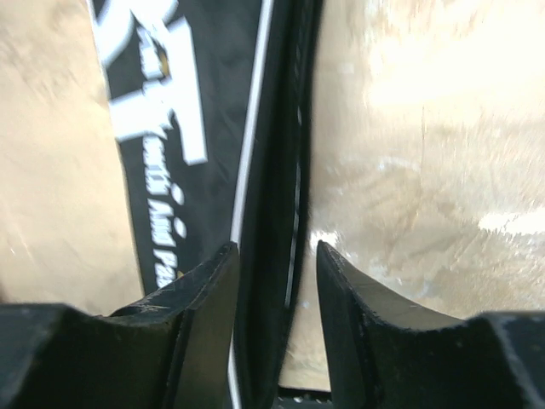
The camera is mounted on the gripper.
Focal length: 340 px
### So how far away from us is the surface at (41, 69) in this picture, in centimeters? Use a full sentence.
The photo places the surface at (41, 69) at a depth of 32 cm.

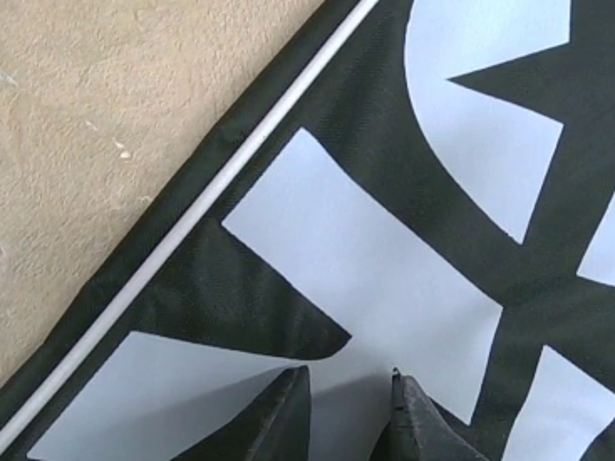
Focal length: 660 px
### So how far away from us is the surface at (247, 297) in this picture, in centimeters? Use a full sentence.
The photo places the surface at (247, 297) at a depth of 14 cm.

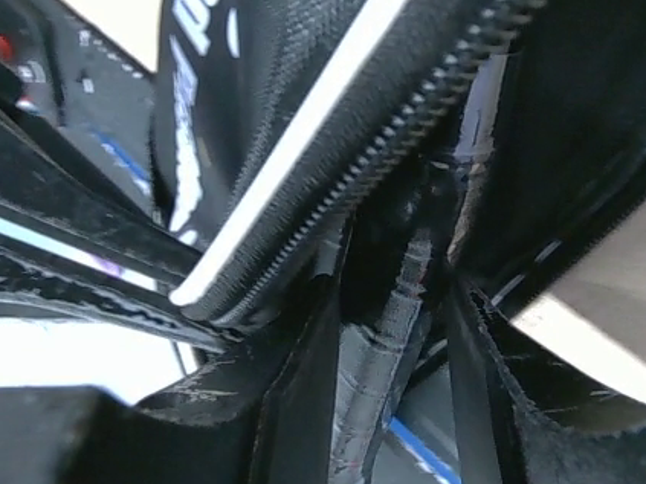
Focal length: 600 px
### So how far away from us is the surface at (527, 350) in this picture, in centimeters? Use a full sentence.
The photo places the surface at (527, 350) at a depth of 9 cm.

